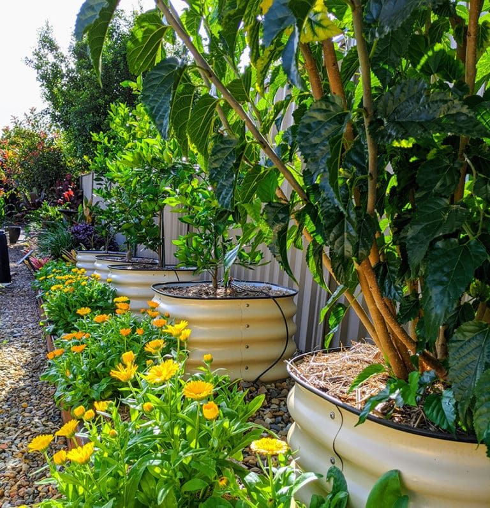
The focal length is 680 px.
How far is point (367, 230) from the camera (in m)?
1.712
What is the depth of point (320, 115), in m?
1.594
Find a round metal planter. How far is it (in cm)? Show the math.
Position in the image: (237, 330)
Endpoints: (158, 309), (295, 347)
Size in the image = sqrt((295 - 158)**2 + (347 - 309)**2) = 142 px
True size ~ 74.4 cm
Depth = focal length * true size / size in the image = 680 * 74.4 / 142 = 356.3 cm
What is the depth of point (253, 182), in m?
1.880
